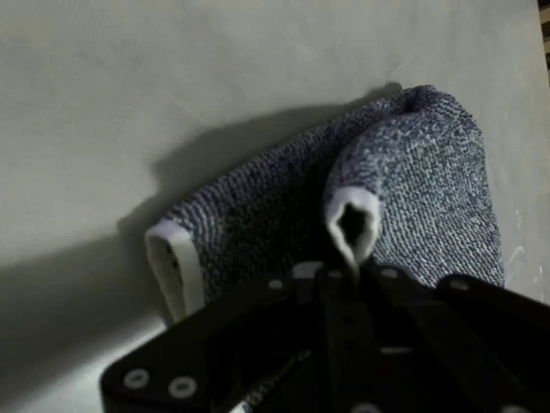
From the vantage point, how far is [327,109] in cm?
22.8

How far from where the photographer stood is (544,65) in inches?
23.95

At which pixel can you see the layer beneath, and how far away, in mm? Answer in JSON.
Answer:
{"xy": [263, 223], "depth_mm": 167}

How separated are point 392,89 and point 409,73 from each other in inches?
1.21

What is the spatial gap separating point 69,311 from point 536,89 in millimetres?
630

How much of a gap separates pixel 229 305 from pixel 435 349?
1.97 inches

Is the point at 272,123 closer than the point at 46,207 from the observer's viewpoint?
No

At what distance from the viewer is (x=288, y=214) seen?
0.575 ft

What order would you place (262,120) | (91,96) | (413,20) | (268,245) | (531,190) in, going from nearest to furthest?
(91,96) → (268,245) → (262,120) → (413,20) → (531,190)

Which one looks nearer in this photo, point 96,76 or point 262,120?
point 96,76

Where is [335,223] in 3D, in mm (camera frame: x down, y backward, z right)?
(6, -147, 21)

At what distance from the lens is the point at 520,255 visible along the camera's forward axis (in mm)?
476

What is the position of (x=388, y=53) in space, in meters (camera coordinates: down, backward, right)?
(-0.101, -0.280, 0.075)

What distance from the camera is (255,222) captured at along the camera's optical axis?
0.165 meters

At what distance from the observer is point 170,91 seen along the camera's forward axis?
0.158 m

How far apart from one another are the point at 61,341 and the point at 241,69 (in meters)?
0.127

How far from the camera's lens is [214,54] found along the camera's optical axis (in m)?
0.174

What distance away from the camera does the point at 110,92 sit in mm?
141
